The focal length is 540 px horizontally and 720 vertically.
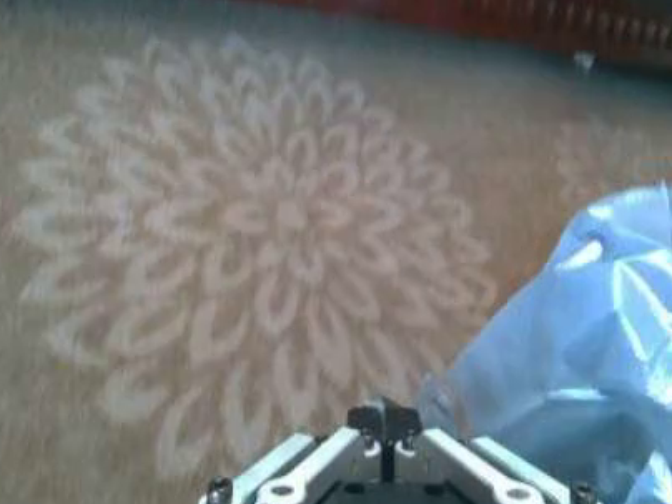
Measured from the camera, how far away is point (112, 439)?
1.160 ft

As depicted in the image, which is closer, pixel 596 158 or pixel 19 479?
pixel 19 479

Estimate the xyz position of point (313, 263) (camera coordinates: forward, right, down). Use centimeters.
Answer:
(49.5, -2.0, 0.8)

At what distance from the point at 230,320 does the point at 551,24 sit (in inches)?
21.76

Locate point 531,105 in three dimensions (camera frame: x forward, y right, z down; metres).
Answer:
(0.833, 0.306, -0.172)

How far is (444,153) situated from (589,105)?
39.8 cm

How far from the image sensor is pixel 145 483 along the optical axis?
1.137 feet

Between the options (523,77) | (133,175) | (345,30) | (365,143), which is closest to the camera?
(133,175)

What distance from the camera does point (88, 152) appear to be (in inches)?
18.65

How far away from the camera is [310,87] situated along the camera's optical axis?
25.43 inches

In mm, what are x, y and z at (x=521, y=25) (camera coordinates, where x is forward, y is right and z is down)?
(703, 246, -224)

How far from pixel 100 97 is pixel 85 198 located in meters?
0.10

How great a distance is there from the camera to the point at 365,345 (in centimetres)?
46.7

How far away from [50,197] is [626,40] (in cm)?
80.5

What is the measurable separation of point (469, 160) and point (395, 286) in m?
0.23

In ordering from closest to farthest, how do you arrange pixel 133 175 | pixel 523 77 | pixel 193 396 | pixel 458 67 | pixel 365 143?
1. pixel 193 396
2. pixel 133 175
3. pixel 365 143
4. pixel 458 67
5. pixel 523 77

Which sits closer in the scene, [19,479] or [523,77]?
[19,479]

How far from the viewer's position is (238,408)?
39.5 centimetres

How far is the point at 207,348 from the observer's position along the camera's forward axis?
411 mm

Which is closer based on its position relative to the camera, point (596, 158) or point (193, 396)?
point (193, 396)

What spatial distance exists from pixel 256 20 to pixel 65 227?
348mm

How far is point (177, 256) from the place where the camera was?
44.6 centimetres

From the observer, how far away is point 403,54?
2.533ft
